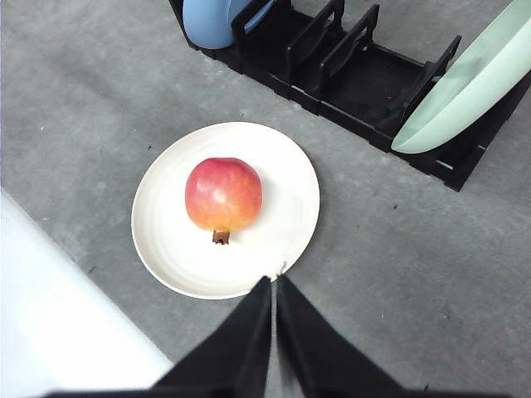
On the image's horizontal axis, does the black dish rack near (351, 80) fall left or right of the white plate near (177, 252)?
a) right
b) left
a
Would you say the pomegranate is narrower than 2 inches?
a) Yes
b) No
b
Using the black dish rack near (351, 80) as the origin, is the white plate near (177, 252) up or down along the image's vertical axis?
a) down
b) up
a
